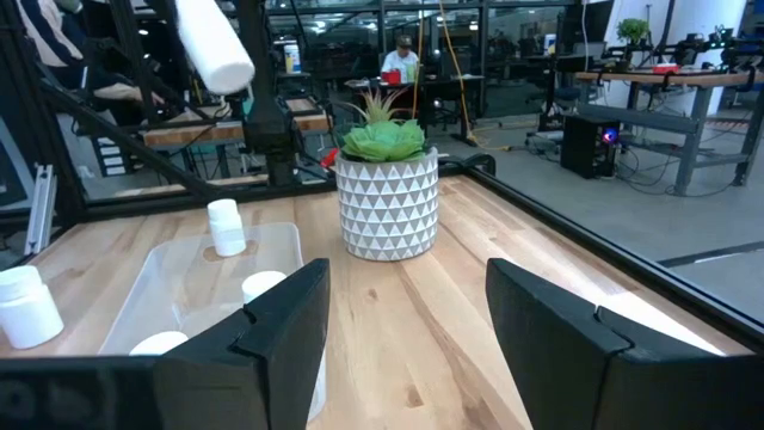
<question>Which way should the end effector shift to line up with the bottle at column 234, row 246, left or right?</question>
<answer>It's left for the bottle at column 234, row 246.</answer>
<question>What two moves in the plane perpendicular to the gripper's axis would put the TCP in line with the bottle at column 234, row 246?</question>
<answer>The gripper should go 17.8 cm left and 13.6 cm down.</answer>
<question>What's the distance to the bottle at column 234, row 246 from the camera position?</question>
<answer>Somewhere near 44.7 cm.</answer>
